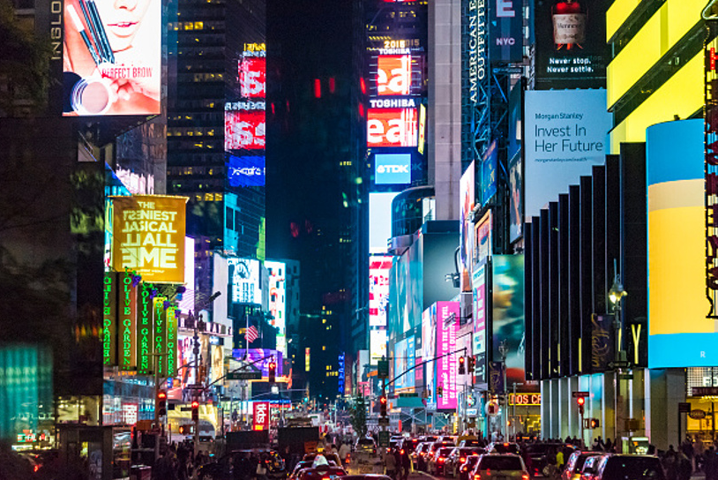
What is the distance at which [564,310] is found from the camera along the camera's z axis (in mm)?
70946

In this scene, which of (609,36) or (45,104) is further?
(609,36)

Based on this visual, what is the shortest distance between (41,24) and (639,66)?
114 feet

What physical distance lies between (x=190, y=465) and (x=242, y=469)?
13.9 meters

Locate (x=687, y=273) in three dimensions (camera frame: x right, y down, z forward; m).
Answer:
(15.38, 1.59, 52.92)

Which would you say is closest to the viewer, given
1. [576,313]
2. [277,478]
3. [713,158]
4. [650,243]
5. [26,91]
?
[26,91]

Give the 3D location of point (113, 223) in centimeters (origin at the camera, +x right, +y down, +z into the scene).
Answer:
(-1465, -97, 6743)

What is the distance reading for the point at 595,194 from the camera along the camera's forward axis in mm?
62199

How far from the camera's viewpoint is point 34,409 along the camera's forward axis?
3961cm

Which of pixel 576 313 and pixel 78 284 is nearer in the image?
pixel 78 284

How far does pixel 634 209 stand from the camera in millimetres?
57043

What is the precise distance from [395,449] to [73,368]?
1507 cm

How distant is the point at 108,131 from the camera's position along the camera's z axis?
58.6 metres

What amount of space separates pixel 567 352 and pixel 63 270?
197 ft

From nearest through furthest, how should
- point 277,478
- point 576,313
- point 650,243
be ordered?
point 277,478, point 650,243, point 576,313

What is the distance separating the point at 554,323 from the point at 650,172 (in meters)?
21.7

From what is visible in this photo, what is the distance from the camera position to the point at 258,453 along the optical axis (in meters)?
46.5

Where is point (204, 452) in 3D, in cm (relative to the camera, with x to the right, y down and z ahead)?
(-1015, 1391, 7411)

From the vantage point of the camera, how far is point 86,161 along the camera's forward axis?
1857 inches

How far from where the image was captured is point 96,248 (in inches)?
1985

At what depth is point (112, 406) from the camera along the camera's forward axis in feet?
213

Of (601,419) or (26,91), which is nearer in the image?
(26,91)

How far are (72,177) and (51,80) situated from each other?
23.2 m
